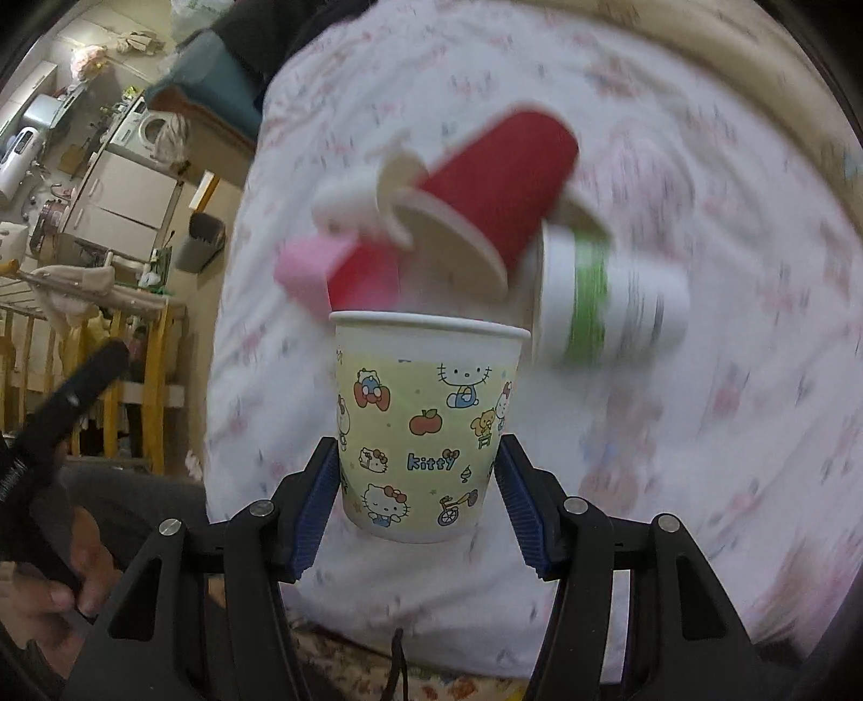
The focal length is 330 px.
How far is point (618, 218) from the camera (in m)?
0.142
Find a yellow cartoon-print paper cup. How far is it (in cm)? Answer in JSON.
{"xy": [424, 385], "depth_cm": 8.8}
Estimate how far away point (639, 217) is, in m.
0.140
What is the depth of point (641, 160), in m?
0.127
